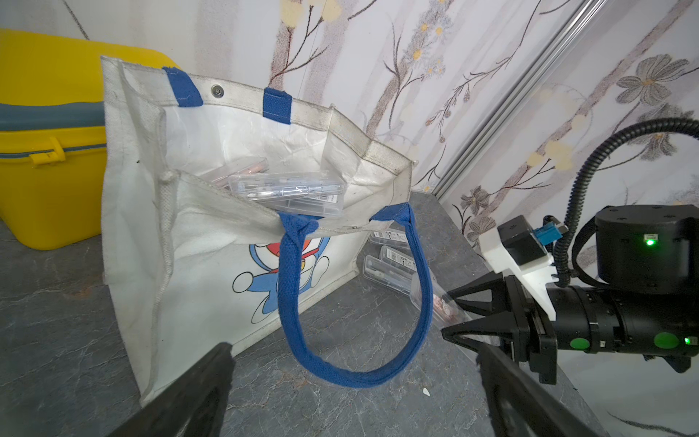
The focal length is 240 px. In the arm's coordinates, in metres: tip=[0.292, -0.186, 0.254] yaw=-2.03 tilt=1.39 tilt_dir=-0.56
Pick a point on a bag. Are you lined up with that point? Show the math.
Bag: pixel (202, 266)
Going straight down, the gripper lands: below the picture
Error right in the picture ≈ -0.084 m
Error up in the picture ≈ 0.089 m
Picture right, in the arm's axes = (cos(yaw), sin(yaw)) = (cos(-2.03), sin(-2.03)) = (-0.443, -0.896)
Picture up, in the arm's axes = (-sin(yaw), cos(yaw)) = (0.896, -0.443)
Move = error right · picture right + error up · picture up = -0.084 · (-0.443, -0.896) + 0.089 · (0.896, -0.443) = (0.117, 0.036) m
Target = tip + move = (0.292, -0.186) + (0.117, 0.036) = (0.409, -0.150) m
Distance to move = √(0.117² + 0.036²) = 0.122 m
Lined up (within 0.02 m)? 0.122 ≥ 0.02, so no
